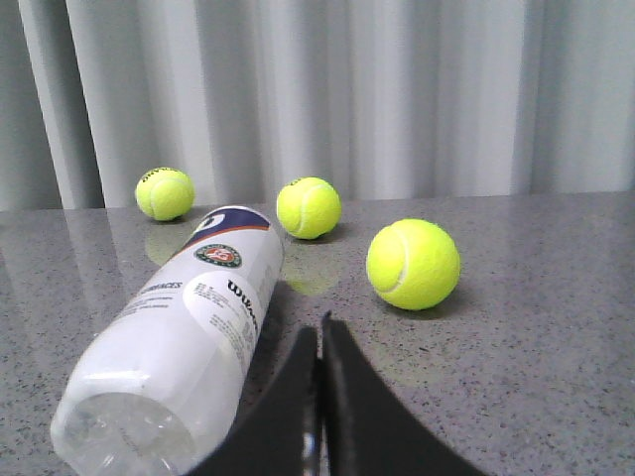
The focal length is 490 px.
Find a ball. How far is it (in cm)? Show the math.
Location: (414, 264)
Edge pixels: (372, 285), (455, 244)
Span in the image = sqrt((455 - 372)^2 + (285 - 244)^2) = 93 px
Real span ≈ 6.5 cm
Depth = focal length * real span / span in the image = 490 * 6.5 / 93 = 34.2 cm
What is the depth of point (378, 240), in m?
0.355
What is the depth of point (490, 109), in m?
0.621
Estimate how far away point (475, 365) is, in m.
0.291
